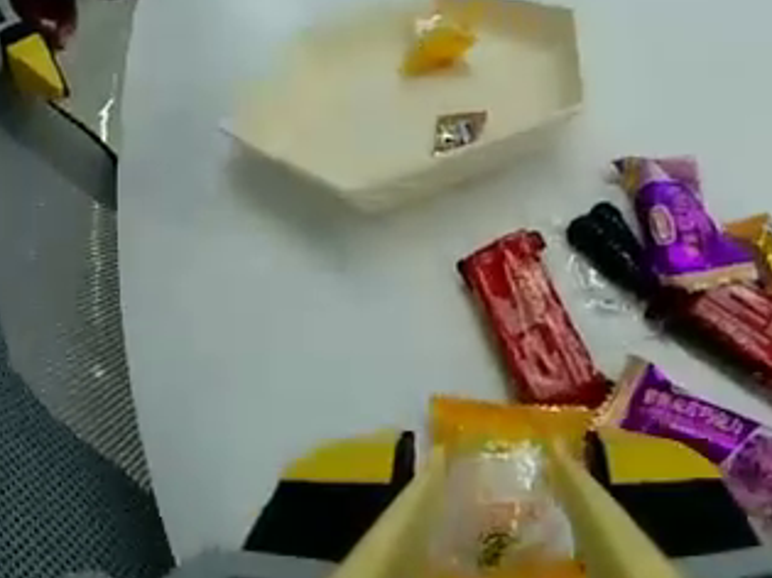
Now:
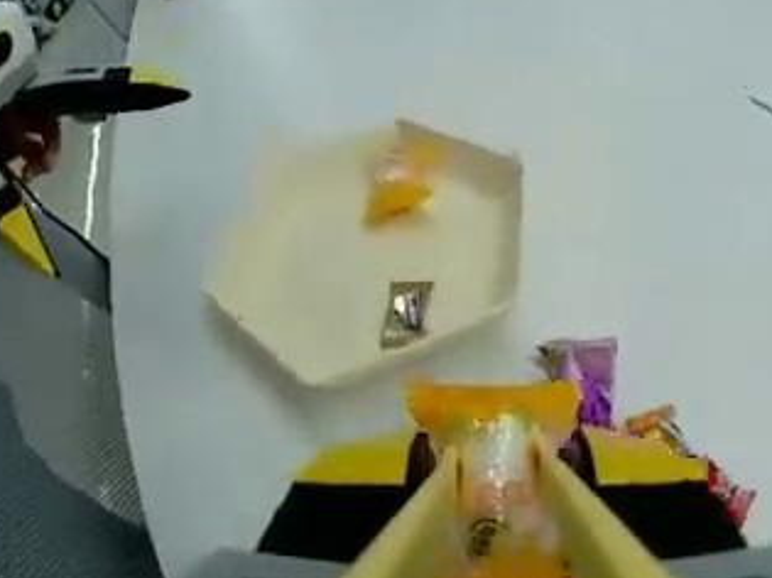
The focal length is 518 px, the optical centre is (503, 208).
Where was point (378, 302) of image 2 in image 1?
[425, 132]
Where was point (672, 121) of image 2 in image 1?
[710, 0]
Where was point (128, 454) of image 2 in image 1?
[121, 332]
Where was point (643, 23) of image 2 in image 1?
out of view
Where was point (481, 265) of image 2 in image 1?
[536, 100]
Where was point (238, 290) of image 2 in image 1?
[264, 140]
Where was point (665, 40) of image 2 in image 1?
out of view
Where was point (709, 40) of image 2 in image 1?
out of view
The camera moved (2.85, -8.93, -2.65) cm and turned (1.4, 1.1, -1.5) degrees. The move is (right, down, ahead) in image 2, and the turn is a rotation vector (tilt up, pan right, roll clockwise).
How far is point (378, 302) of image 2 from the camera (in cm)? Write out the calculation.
Same point in image 1: (425, 132)
Lens distortion: small
Corrected for the turn = (425, 132) rotated by (-1.4, -1.1, 1.5) degrees = (417, 143)
Parallax in y = 143 - 302 = -159 px
Pixels from centre = 143 - 208 = -65 px
Depth = (focal length * move down - pixels from centre * move ahead) / parallax = (518 * (-8.93) - (-65) * (-2.65)) / (-159) = (-4625.74 - 172.25) / (-159) = -4797.99 / (-159) = 30.2 cm
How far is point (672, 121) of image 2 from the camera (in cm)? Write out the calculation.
Same point in image 1: (710, 0)
Lens distortion: too large to triangulate
Estimated depth ~ 42.9 cm
